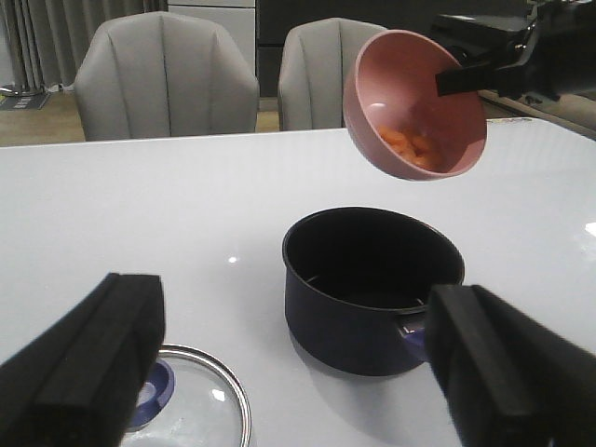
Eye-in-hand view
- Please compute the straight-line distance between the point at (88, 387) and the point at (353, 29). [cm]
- 134.4 cm
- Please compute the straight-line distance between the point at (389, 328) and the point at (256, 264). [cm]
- 22.3 cm
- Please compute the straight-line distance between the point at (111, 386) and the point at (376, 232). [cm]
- 44.5 cm
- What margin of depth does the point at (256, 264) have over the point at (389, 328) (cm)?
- 18.3 cm
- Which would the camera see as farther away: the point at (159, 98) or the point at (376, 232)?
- the point at (159, 98)
